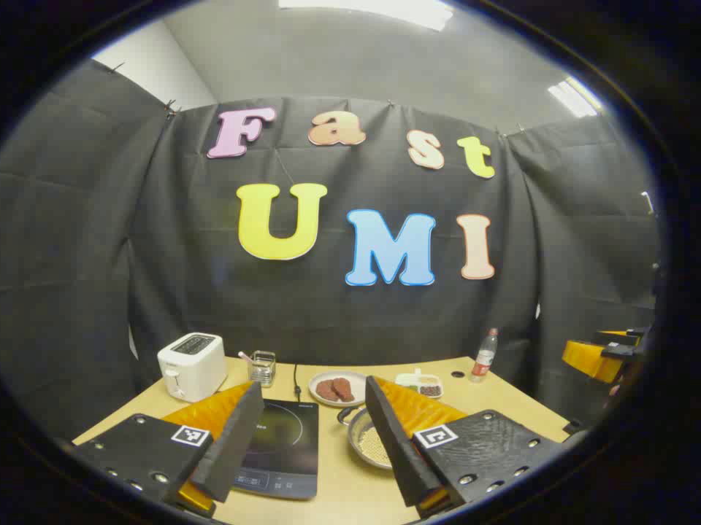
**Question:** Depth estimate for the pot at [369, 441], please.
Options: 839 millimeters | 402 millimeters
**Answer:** 402 millimeters

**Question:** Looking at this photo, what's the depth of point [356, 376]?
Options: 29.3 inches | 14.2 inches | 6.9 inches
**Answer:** 29.3 inches

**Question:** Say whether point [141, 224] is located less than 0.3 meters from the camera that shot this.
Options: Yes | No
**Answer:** No

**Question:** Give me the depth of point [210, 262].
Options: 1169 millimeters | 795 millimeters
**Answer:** 795 millimeters

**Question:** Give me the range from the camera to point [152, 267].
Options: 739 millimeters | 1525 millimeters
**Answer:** 739 millimeters

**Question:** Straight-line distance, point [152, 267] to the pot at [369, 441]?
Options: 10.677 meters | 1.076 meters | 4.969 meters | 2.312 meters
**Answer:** 1.076 meters

